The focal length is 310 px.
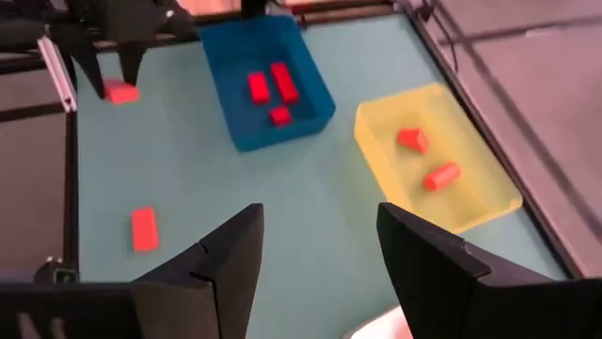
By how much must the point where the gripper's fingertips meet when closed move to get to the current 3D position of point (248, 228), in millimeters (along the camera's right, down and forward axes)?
(-24, -2, -25)

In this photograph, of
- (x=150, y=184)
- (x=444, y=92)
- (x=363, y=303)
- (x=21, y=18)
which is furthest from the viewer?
(x=444, y=92)

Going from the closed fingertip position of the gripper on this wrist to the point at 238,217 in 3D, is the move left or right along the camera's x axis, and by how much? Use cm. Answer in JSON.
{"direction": "left", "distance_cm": 2.9}

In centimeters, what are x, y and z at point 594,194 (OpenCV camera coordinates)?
(152.4, 13.3, 156.8)

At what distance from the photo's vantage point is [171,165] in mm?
522

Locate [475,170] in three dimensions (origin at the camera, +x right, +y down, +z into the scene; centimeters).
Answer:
(31.4, 0.4, 54.3)

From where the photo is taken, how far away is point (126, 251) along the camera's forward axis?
455 millimetres

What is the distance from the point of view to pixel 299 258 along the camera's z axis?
18.65 inches

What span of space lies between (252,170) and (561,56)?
250.0 centimetres

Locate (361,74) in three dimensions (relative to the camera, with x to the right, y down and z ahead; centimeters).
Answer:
(13.3, -19.8, 64.8)

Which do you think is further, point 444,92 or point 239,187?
point 444,92

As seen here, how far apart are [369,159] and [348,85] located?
181 mm

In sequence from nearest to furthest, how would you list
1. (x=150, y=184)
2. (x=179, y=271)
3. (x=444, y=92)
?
(x=179, y=271)
(x=150, y=184)
(x=444, y=92)

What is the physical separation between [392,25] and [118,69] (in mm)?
603

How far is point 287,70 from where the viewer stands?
2.019ft

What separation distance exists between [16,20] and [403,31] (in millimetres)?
695

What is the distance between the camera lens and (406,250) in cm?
8.4

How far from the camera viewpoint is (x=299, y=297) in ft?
1.48

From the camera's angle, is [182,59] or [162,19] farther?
[182,59]

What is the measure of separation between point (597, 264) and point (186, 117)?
186.1cm

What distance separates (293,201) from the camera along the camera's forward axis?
514 mm

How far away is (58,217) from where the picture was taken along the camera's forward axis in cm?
46.7

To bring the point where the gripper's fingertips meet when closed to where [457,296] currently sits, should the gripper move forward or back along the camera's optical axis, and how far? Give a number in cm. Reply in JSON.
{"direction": "back", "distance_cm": 4.6}

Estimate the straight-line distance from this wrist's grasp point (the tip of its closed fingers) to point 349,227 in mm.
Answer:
408

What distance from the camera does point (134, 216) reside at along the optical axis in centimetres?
46.5

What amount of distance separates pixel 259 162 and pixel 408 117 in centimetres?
31.0

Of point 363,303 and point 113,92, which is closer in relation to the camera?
point 113,92
